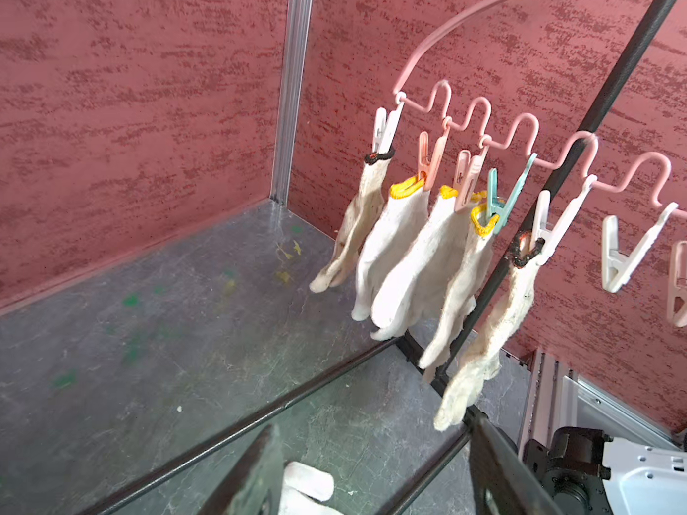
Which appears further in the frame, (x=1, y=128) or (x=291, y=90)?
(x=291, y=90)

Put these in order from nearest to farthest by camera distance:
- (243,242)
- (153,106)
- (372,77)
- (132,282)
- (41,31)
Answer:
(41,31), (153,106), (132,282), (372,77), (243,242)

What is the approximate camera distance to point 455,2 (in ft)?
1.732

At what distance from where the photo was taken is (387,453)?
1.568ft

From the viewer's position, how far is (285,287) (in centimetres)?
67.3

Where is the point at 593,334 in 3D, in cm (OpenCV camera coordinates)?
(49.0, 14.1, 60.9)

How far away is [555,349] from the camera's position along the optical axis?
66.6 centimetres

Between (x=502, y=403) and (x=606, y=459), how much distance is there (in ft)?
0.802

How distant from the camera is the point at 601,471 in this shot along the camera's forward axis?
32.8cm

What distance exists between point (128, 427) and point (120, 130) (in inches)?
15.58

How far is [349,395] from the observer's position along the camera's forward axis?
532 mm

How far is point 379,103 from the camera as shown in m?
0.678

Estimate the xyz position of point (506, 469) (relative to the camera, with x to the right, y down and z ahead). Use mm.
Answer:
(36, 44, 72)

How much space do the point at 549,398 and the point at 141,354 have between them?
69.0 centimetres

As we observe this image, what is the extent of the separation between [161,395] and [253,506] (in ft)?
1.562

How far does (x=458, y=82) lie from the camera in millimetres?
573

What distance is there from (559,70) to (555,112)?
0.057 m

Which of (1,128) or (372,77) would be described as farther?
(372,77)

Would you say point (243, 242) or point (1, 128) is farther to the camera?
point (243, 242)

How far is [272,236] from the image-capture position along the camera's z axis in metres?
0.779

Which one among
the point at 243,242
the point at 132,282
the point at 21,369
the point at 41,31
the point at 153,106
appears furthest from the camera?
the point at 243,242

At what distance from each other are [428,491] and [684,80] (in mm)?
632

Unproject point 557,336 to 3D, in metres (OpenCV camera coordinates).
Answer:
(0.445, 0.154, 0.653)
